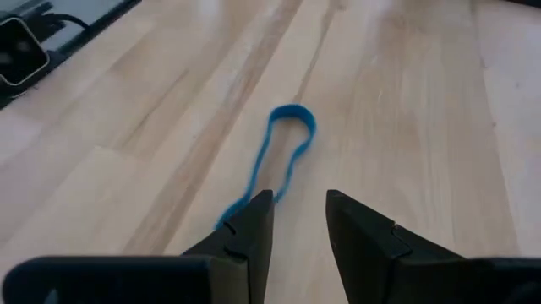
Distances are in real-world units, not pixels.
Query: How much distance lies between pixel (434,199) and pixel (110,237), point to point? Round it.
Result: 23cm.
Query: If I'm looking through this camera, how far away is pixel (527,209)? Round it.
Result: 21cm.
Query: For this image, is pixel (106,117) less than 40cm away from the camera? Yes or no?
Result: Yes.
